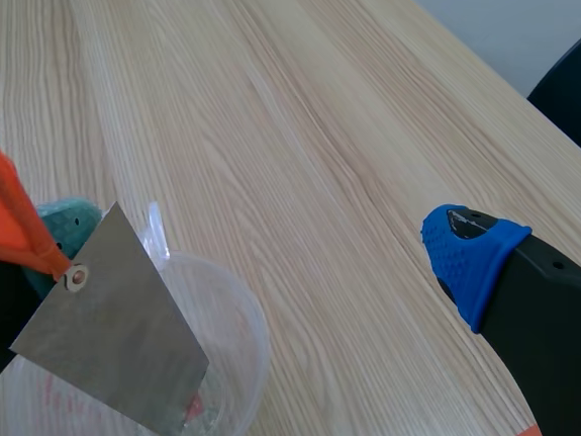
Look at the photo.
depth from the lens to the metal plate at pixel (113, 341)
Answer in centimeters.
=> 11.5 cm
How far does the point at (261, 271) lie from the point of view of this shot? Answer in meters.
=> 0.278 m
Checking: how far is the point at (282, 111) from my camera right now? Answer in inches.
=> 14.7 in
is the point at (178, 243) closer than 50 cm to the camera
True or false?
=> true
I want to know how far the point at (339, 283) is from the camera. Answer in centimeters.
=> 27.6 cm
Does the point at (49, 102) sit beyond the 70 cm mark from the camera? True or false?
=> false
